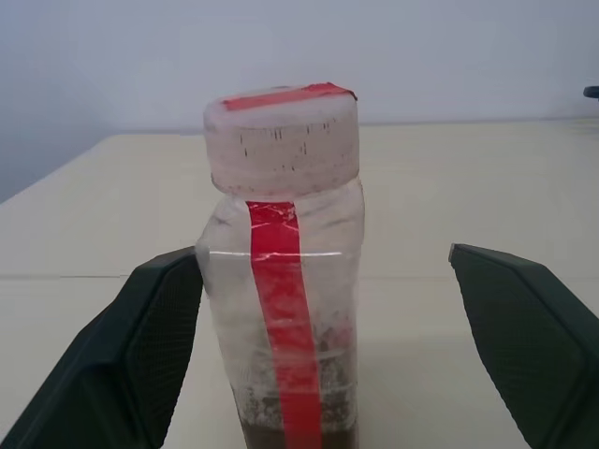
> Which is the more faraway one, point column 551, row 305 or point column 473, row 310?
Point column 473, row 310, I'd say.
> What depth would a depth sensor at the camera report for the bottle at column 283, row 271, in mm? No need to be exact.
I'd estimate 80 mm.
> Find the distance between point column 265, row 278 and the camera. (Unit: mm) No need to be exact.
Around 81 mm.
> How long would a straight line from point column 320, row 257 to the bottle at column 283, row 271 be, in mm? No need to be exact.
Somewhere around 9 mm.
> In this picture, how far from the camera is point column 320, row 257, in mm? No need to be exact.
It's about 79 mm away.
